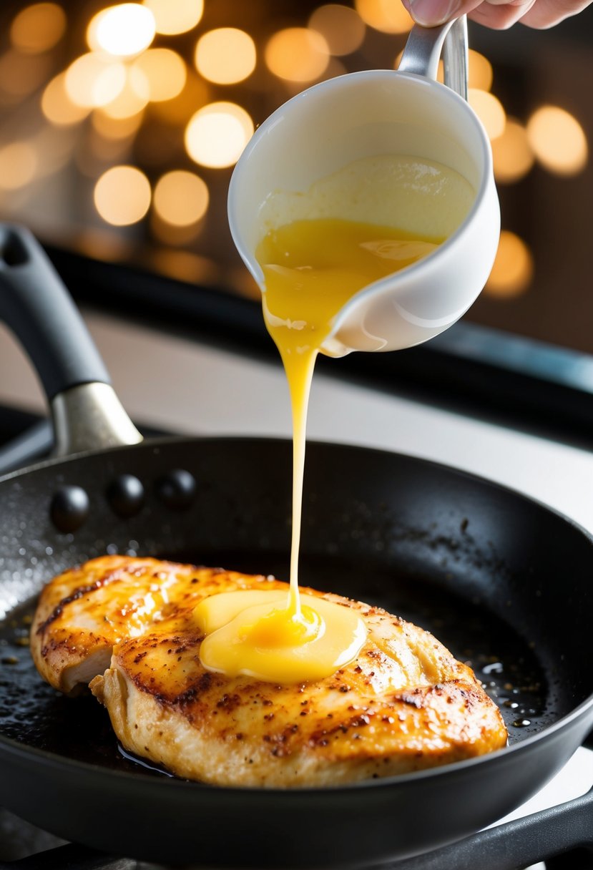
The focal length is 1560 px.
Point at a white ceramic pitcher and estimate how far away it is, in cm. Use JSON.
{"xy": [380, 132], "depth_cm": 56.6}
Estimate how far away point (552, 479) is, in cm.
80.1
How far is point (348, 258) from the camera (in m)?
0.560
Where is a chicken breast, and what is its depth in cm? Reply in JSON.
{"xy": [250, 712], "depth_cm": 52.4}
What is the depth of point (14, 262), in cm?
75.7
